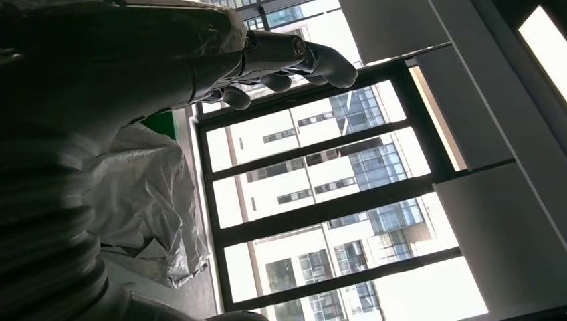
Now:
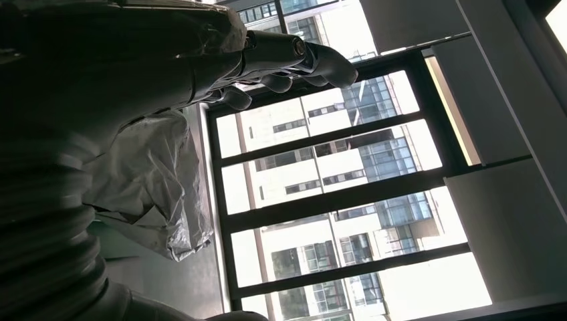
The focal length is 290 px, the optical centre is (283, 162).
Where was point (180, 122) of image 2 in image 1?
[175, 151]
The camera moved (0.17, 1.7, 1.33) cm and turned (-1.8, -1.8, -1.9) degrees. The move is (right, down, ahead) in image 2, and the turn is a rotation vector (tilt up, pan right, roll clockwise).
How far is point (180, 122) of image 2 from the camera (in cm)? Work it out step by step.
Match in image 1: (175, 151)
Lens distortion: small
Without the rotation = (175, 151) rotated by (1.8, 1.8, 1.9) degrees = (186, 139)
Disparity in y = 139 - 122 = 17 px
Pixels from centre = 139 - 162 = -23 px
Depth = (focal length * move down - pixels from centre * move ahead) / disparity = (290 * 1.7 - (-23) * 1.33) / 17 = (493 - (-30.59)) / 17 = 523.59 / 17 = 30.8 cm
